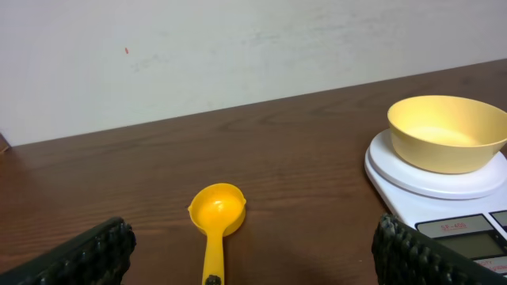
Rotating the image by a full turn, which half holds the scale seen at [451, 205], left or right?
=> right
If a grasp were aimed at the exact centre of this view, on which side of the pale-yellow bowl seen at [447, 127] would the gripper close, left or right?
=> left
